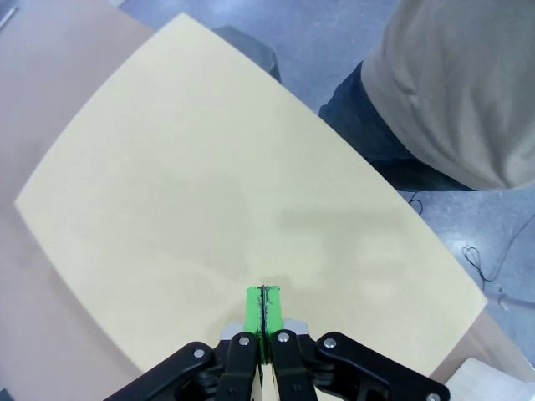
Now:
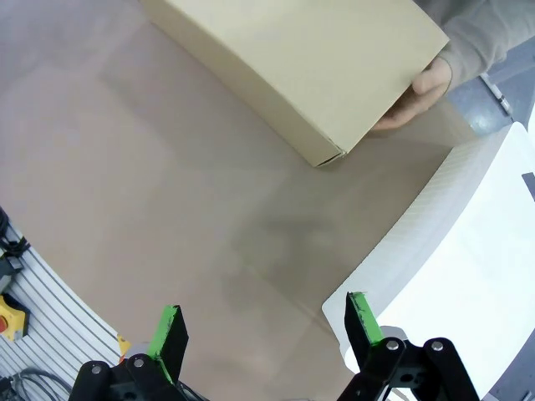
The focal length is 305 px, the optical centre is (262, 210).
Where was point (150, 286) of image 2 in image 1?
out of view
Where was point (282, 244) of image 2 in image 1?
out of view
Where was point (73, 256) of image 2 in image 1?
out of view
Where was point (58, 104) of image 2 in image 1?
[28, 273]
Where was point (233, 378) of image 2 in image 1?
out of view
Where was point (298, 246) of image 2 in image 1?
out of view
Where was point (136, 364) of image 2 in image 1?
on the gripper
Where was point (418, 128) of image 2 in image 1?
hidden
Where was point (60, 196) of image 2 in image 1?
[44, 362]
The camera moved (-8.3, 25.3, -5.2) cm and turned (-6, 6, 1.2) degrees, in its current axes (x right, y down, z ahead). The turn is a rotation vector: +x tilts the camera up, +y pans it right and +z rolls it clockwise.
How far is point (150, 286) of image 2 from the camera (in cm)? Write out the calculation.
In image 1: out of view, so can't triangulate
Depth ~ 40.3 cm
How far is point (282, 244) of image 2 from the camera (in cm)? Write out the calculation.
In image 1: out of view, so can't triangulate
Depth ~ 37.8 cm
